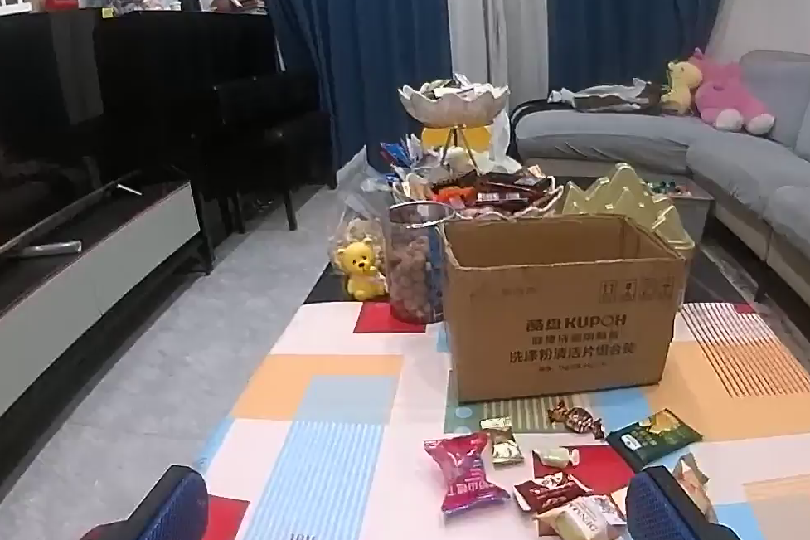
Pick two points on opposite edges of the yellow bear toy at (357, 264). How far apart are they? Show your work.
Real size ≈ 8.7 cm
Edges: (350, 243), (369, 299)
Size in pixels = √((369 − 350)² + (299 − 243)²) = 59 px
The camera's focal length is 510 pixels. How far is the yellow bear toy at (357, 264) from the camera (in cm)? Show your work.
Depth = focal length × real size / size in pixels = 510 × 8.7 / 59 = 75.2 cm
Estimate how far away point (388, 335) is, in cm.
66.0
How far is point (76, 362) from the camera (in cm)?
123.2
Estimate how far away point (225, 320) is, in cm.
160.0
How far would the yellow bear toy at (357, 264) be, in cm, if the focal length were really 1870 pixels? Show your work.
Depth = focal length × real size / size in pixels = 1870 × 8.7 / 59 = 275.7 cm
